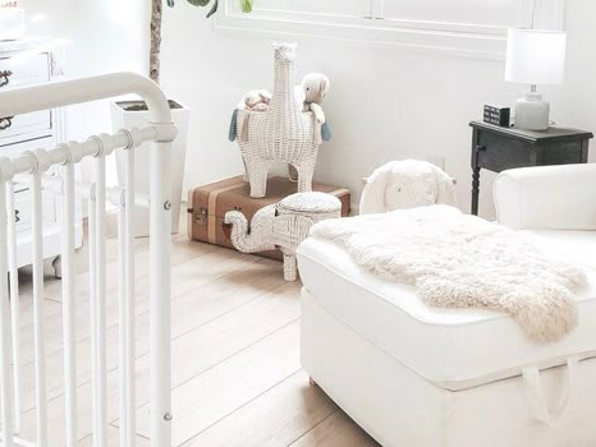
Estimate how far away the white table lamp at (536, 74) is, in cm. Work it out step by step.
Edge pixels: (537, 30), (529, 132)
Real span ~ 35.4 cm
Apparent span = sqrt((537 - 529)**2 + (132 - 30)**2) = 102 px
Focal length ~ 1020 px
Depth = focal length * real span / apparent span = 1020 * 35.4 / 102 = 354.0 cm
